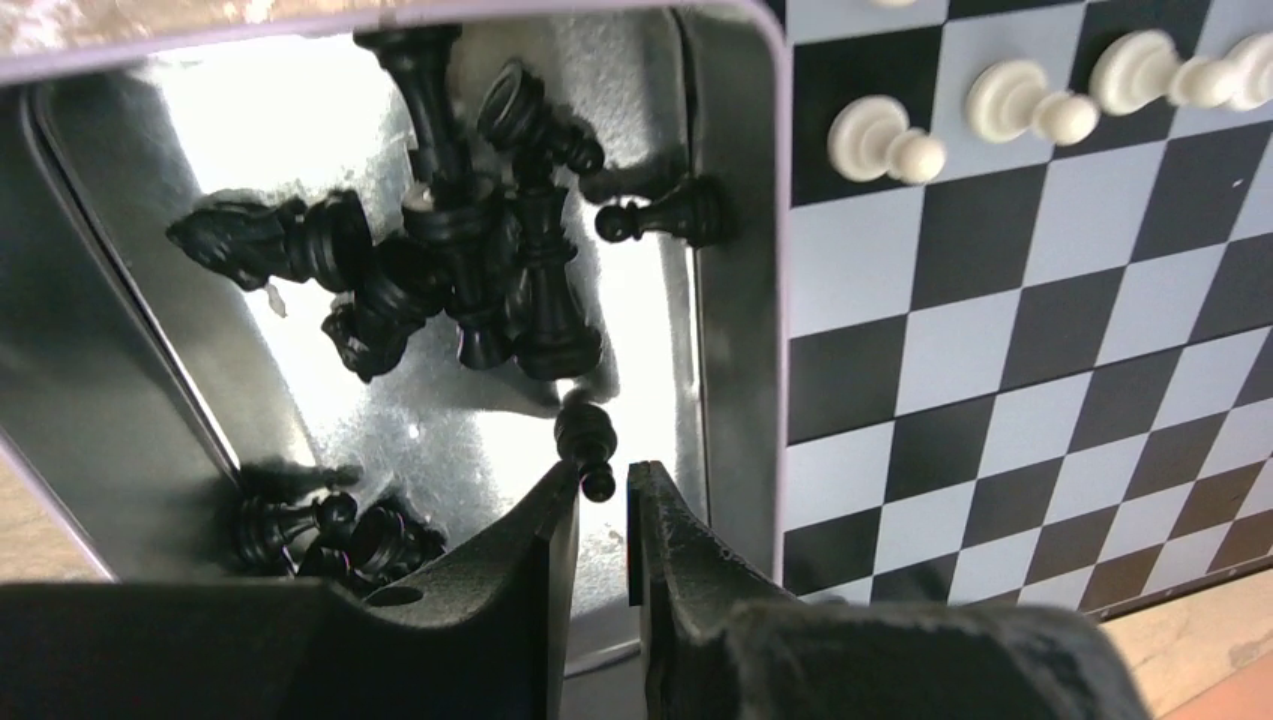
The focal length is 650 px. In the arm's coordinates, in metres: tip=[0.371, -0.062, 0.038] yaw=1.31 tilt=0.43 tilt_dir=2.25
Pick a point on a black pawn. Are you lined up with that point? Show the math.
Black pawn: at (586, 435)
Going straight down, the gripper lands at: (612, 475)
Error right in the image ~ -0.003 m
Error up in the image ~ 0.005 m
Image right, in the arm's axes = (cos(yaw), sin(yaw)) = (cos(1.31), sin(1.31)) = (0.258, 0.966)
Image up, in the arm's axes = (-sin(yaw), cos(yaw)) = (-0.966, 0.258)
Move = error right * image right + error up * image up = -0.003 * (0.258, 0.966) + 0.005 * (-0.966, 0.258) = (-0.006, -0.002) m
Target = tip + move = (0.371, -0.062) + (-0.006, -0.002) = (0.365, -0.064) m
Length of the move = sqrt((-0.006)**2 + (-0.002)**2) = 0.006 m
Lined up (within 0.02 m)? 0.006 < 0.02, so yes
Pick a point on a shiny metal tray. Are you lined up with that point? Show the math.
Shiny metal tray: at (272, 116)
Going straight down, the gripper lands at: (612, 475)
Error right in the image ~ -0.056 m
Error up in the image ~ 0.078 m
Image right, in the arm's axes = (cos(yaw), sin(yaw)) = (cos(1.31), sin(1.31)) = (0.258, 0.966)
Image up, in the arm's axes = (-sin(yaw), cos(yaw)) = (-0.966, 0.258)
Move = error right * image right + error up * image up = -0.056 * (0.258, 0.966) + 0.078 * (-0.966, 0.258) = (-0.090, -0.034) m
Target = tip + move = (0.371, -0.062) + (-0.090, -0.034) = (0.281, -0.096) m
Length of the move = sqrt((-0.090)**2 + (-0.034)**2) = 0.096 m
Lined up (within 0.02 m)? 0.096 >= 0.02, so no
